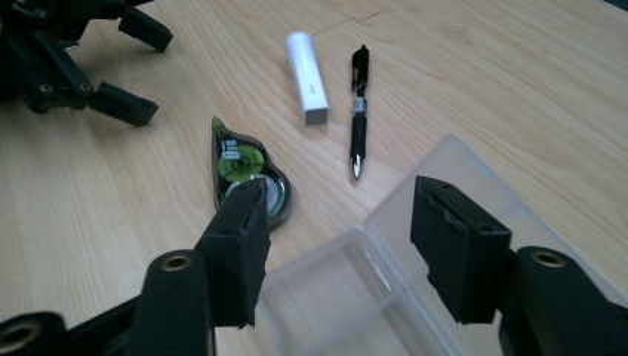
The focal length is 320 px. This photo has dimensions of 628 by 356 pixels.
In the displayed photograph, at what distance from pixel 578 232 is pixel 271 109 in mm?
232

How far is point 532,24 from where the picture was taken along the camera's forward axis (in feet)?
1.089

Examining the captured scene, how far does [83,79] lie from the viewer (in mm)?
211

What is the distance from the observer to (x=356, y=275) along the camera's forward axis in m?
0.191

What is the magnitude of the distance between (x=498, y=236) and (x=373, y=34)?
296 mm

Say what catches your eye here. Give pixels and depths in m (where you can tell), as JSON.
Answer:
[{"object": "white tube", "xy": [308, 73], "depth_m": 0.256}, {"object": "box", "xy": [385, 295], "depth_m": 0.185}, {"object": "pen", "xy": [359, 111], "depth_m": 0.249}, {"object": "correction-tape dispenser", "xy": [248, 171]}]

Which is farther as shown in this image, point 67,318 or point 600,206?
point 600,206

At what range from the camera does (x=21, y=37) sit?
20.0 centimetres

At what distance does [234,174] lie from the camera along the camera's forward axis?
21.2 cm

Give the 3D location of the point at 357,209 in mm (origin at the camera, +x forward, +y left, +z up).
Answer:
(214, -29, -21)

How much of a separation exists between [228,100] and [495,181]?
215 mm

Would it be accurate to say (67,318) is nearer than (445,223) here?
No

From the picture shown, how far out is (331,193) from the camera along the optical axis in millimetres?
221

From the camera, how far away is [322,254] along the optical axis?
19.8 centimetres

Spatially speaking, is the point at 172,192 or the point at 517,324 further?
the point at 172,192

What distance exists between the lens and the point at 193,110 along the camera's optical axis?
0.263 m

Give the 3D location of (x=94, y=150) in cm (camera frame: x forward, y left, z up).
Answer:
(24.0, 16.5, 2.0)

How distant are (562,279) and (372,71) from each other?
255 mm
